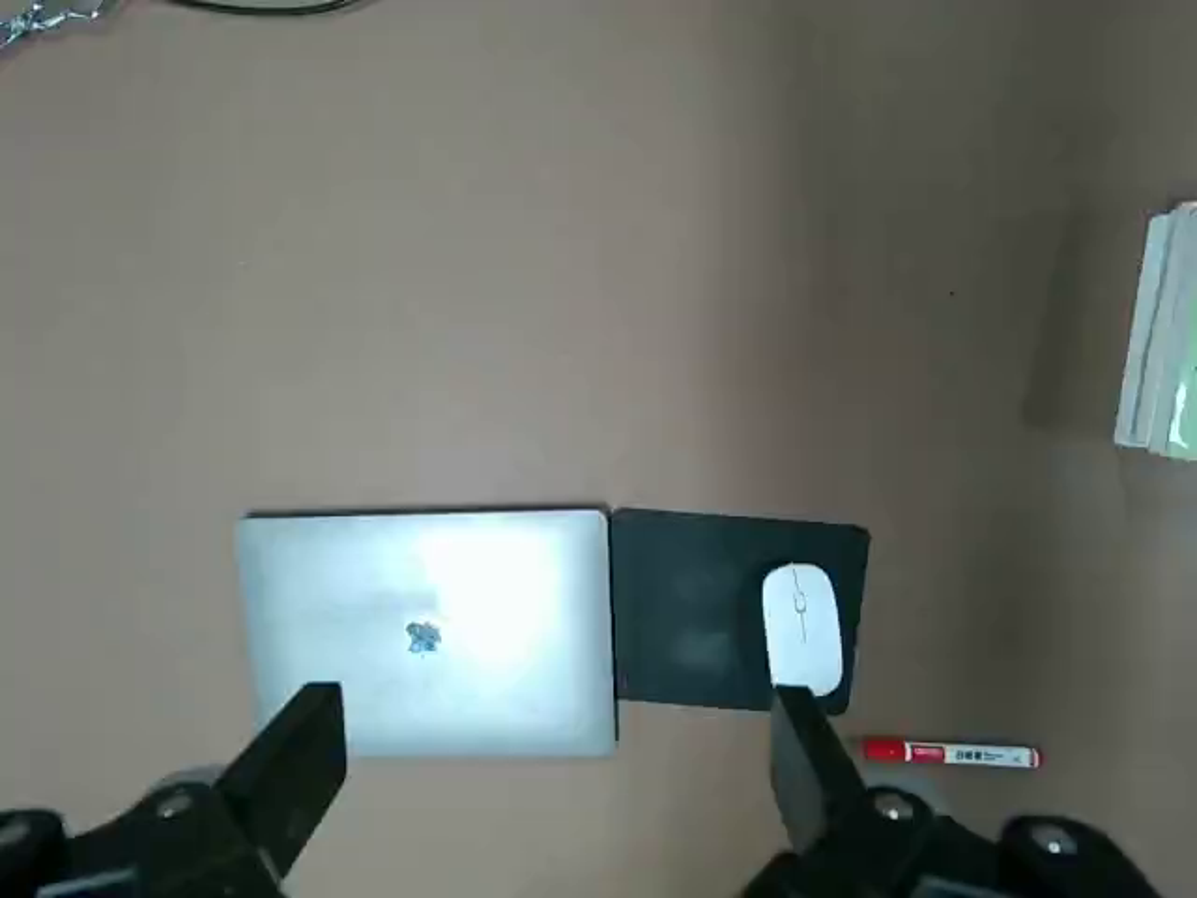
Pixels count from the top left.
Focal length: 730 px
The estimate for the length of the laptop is 30 cm.
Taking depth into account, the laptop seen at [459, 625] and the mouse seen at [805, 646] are 28 cm apart.
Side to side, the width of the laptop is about 21 cm.
